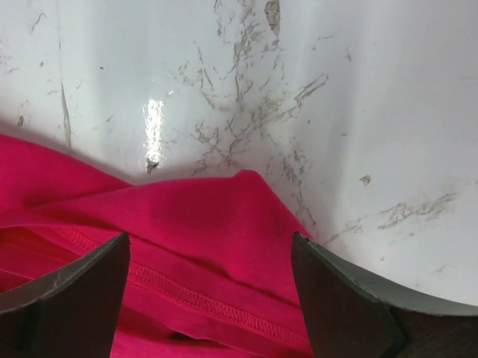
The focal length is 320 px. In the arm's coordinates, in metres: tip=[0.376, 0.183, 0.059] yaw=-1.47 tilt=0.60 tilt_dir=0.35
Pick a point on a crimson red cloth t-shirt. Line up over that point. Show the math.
Crimson red cloth t-shirt: pixel (210, 323)
Where the gripper would land: (215, 229)
Offset right in the image ≈ -0.001 m
Offset up in the image ≈ -0.053 m
Image right, in the arm's axes = (cos(yaw), sin(yaw)) = (cos(-1.47), sin(-1.47)) = (0.101, -0.995)
Image up, in the arm's axes = (-sin(yaw), cos(yaw)) = (0.995, 0.101)
Move = offset right × image right + offset up × image up = -0.001 × (0.101, -0.995) + (-0.053) × (0.995, 0.101) = (-0.053, -0.004) m
Target = tip + move = (0.376, 0.183) + (-0.053, -0.004) = (0.323, 0.179) m
Distance to move = √((-0.053)² + (-0.004)²) = 0.053 m
Lined up before the move (within 0.02 m)? 0.053 ≥ 0.02, so no
